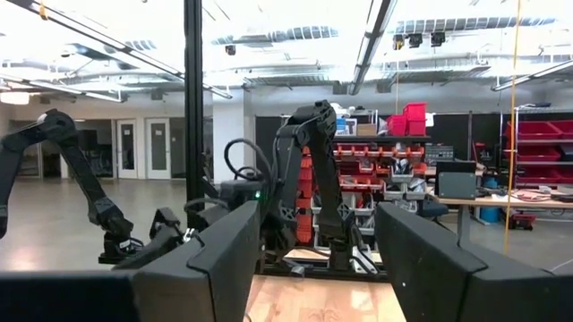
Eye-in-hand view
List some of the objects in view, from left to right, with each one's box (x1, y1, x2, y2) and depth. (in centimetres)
- white door: [116, 120, 138, 179], 500.5 cm
- white door: [146, 118, 171, 179], 507.4 cm
- wooden desk: [247, 250, 406, 322], 58.7 cm
- metal shelving rack: [311, 136, 430, 249], 223.5 cm
- cardboard box: [335, 118, 357, 136], 231.6 cm
- cardboard box: [356, 124, 377, 136], 229.0 cm
- red plastic bin: [387, 114, 407, 136], 218.5 cm
- red plastic bin: [403, 103, 427, 122], 212.6 cm
- red plastic bin: [406, 119, 426, 136], 212.7 cm
- wooden desk: [427, 188, 573, 244], 231.1 cm
- blue bucket: [479, 176, 500, 223], 383.2 cm
- red plastic bin: [505, 122, 562, 140], 377.4 cm
- red plastic bin: [517, 146, 561, 162], 367.0 cm
- red plastic bin: [517, 167, 561, 184], 357.4 cm
- red plastic bin: [550, 121, 573, 140], 366.7 cm
- red plastic bin: [559, 168, 573, 184], 352.1 cm

